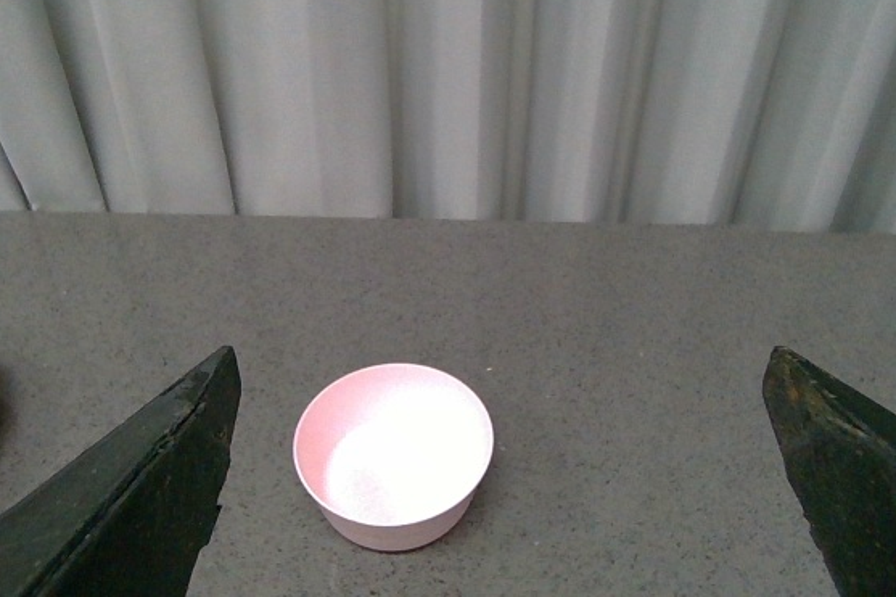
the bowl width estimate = 12.2cm
